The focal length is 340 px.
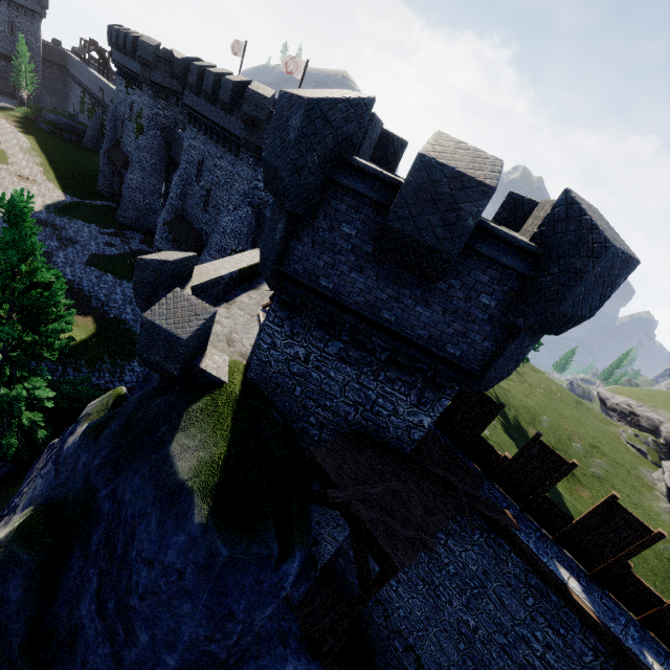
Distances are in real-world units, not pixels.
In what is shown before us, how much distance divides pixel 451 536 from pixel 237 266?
41.5ft

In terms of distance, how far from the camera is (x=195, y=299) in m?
9.33

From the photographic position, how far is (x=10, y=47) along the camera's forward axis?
57.1m

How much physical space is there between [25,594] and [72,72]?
84.5 m

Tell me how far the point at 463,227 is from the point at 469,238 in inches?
22.1

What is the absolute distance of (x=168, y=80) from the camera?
32.2 metres

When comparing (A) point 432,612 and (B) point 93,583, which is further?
(A) point 432,612

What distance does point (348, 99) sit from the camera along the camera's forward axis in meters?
5.64

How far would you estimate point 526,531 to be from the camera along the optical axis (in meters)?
8.50

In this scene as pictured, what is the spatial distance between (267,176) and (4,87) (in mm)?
91880

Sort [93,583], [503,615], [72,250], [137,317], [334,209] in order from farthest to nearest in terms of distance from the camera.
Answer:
[72,250] → [137,317] → [503,615] → [93,583] → [334,209]

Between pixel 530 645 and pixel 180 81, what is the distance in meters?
35.7

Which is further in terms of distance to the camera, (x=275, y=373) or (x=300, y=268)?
(x=275, y=373)

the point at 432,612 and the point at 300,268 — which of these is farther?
the point at 432,612

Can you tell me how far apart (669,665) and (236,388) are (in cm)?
1129

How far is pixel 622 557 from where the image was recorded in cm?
767

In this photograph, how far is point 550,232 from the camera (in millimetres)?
5742

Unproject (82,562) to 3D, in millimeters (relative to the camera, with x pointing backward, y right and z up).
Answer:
(-8477, -6397, -5761)

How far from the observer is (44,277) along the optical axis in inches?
459

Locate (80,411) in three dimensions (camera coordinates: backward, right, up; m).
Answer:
(-17.33, -13.19, -3.98)

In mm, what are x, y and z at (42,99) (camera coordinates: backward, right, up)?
(-62750, -54808, 44023)

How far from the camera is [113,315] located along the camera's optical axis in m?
24.5

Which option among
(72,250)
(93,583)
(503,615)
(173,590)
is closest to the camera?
(173,590)
